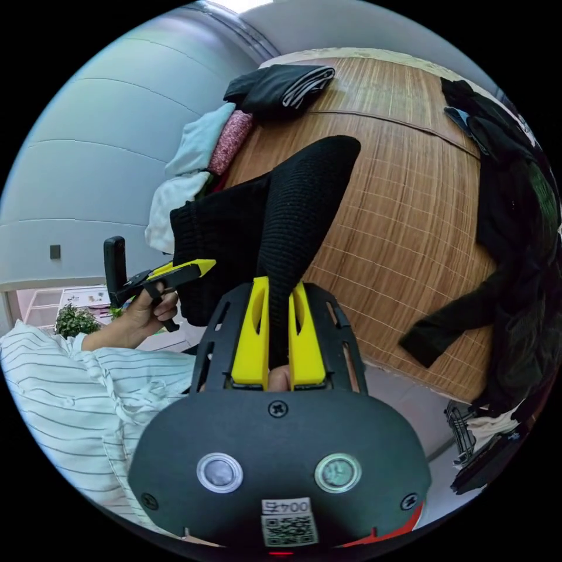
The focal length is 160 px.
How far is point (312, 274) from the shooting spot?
1.880 feet

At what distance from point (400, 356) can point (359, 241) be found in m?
0.41

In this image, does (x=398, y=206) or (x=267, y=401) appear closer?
(x=267, y=401)

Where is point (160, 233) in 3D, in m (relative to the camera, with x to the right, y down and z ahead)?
(-0.686, -0.301, 0.739)

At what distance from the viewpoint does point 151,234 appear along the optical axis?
764 millimetres

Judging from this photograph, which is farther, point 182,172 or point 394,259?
point 182,172

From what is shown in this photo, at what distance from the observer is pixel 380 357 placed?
0.47 m

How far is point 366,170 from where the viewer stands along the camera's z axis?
1.463 feet

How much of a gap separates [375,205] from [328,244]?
21.0 cm

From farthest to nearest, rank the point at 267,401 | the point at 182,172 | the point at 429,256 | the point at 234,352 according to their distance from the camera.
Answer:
the point at 182,172, the point at 429,256, the point at 234,352, the point at 267,401

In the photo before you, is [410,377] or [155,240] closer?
[410,377]

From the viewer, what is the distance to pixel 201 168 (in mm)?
636

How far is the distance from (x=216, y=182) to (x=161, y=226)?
1.271ft

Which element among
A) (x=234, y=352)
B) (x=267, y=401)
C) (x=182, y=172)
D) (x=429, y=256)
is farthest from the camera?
(x=182, y=172)

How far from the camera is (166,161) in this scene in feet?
3.68

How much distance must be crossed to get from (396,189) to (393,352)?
0.54 m

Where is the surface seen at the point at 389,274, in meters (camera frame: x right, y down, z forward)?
(0.331, -0.039, 0.449)

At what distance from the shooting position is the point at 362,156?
1.449 feet

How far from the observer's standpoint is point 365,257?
484 millimetres

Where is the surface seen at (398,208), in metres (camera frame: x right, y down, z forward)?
(0.369, -0.251, 0.415)

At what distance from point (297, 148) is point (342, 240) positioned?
1.506 feet

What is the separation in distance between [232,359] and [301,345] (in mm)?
32

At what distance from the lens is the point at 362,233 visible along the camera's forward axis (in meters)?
0.48
